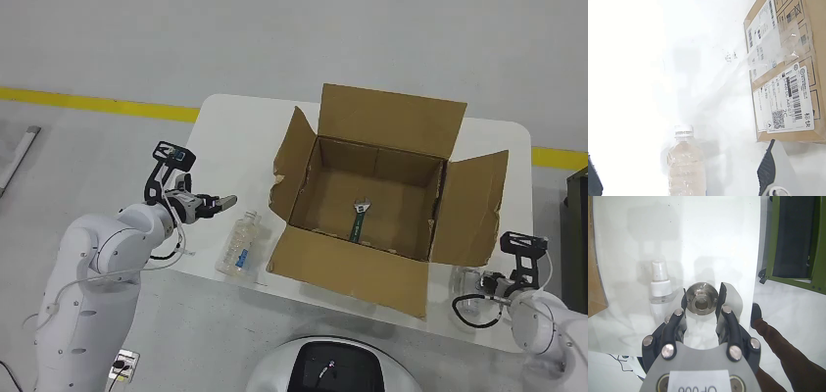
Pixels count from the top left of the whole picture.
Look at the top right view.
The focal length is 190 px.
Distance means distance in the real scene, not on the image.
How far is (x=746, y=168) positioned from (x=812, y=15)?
0.254m

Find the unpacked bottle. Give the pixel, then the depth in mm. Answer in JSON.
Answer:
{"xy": [687, 190], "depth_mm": 262}

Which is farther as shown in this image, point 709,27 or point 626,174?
point 709,27

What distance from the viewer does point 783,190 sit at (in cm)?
8.9

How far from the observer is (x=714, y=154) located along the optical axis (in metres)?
0.345

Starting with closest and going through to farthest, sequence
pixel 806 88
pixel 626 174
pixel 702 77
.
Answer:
1. pixel 806 88
2. pixel 626 174
3. pixel 702 77

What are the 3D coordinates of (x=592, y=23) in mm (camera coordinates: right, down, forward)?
(-212, -143, 345)

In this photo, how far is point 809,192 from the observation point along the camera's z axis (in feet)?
1.211

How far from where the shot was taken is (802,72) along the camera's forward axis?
0.245m

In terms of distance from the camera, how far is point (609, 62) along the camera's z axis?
337mm

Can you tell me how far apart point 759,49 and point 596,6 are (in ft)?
1.014

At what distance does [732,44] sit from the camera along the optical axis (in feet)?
1.295

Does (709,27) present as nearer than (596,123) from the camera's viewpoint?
No

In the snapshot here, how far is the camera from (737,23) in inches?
15.95

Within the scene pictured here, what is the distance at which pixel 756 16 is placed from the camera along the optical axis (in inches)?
14.02

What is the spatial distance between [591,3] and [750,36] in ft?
1.000

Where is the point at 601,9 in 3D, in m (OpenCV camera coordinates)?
(-0.196, -0.169, 0.354)

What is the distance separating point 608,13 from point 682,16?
0.457ft
